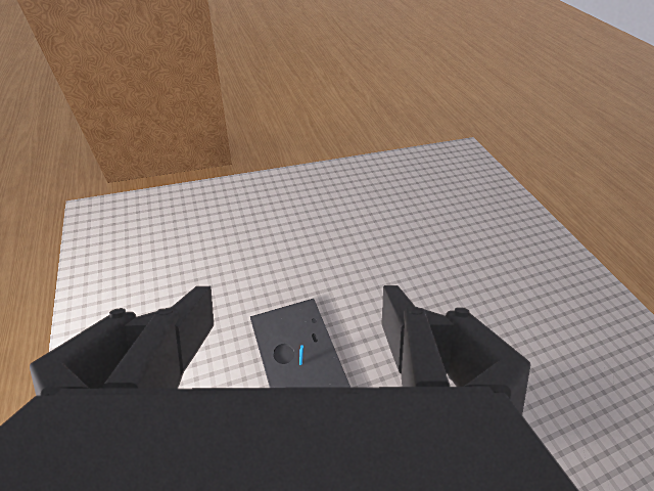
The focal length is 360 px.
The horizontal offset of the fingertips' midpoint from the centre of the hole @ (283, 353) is 15 cm.
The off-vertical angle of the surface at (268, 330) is 90°.
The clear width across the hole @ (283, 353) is 3 cm.
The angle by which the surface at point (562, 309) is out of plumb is 90°.
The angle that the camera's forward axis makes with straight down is 40°.
